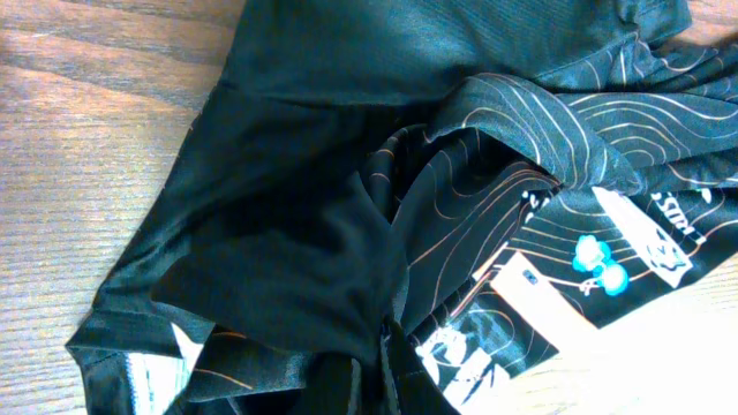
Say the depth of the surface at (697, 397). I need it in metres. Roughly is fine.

0.26 m

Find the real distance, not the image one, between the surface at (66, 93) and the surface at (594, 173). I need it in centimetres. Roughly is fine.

24 cm

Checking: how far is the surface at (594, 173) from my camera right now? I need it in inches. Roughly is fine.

8 in

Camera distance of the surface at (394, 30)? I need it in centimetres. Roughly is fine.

17 cm

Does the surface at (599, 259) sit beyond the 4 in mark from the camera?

Yes

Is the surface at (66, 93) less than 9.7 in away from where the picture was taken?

Yes

